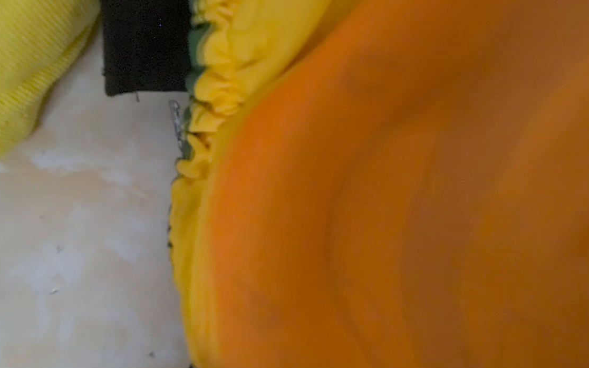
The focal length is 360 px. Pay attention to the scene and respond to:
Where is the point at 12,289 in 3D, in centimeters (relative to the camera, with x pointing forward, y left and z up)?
(9.8, 8.5, -3.0)

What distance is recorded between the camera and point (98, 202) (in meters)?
0.103

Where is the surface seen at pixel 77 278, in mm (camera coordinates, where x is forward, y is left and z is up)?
(100, 66, -27)

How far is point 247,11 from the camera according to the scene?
7.5 centimetres

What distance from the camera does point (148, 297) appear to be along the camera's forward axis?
0.102 metres

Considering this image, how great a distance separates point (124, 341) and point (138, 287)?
0.015 metres

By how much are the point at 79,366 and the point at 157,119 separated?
73 mm

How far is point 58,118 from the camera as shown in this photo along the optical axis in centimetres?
10.3

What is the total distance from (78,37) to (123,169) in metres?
0.037

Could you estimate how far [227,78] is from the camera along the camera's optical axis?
0.076 m

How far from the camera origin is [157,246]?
0.339 feet

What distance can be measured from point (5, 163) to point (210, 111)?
75mm

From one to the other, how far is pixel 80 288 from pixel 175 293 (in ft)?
0.095

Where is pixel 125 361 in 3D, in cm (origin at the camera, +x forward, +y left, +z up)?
(10.0, 5.0, -4.9)

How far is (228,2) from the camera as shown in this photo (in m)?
0.076

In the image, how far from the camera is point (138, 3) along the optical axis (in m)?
0.081

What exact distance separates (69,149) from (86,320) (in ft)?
0.160

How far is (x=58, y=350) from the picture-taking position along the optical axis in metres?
0.098
